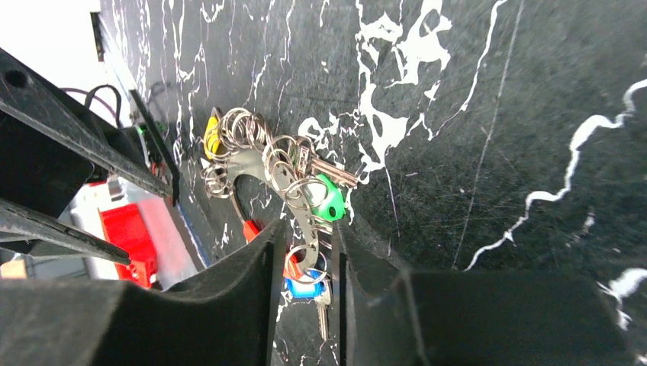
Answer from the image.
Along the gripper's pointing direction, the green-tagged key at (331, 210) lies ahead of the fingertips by 2.0 cm.
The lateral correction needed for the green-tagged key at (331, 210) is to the right.
